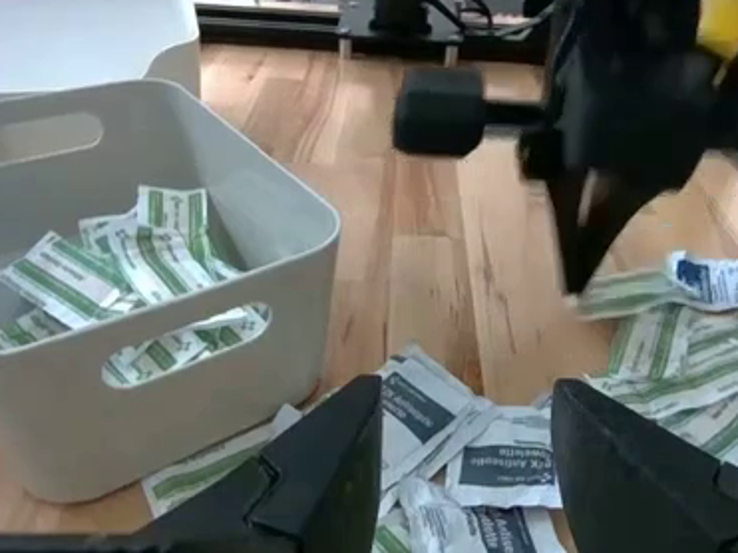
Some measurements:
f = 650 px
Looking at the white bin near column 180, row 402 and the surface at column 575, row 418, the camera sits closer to the surface at column 575, row 418.
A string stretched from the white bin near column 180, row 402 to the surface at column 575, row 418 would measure 17 cm.
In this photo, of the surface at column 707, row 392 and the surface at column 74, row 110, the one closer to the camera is the surface at column 707, row 392.
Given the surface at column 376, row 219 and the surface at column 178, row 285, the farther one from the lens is the surface at column 376, row 219.
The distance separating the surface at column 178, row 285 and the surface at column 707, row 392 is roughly 25 cm.
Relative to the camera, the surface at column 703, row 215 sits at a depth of 42 cm.
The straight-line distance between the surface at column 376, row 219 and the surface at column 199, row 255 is 13 cm.
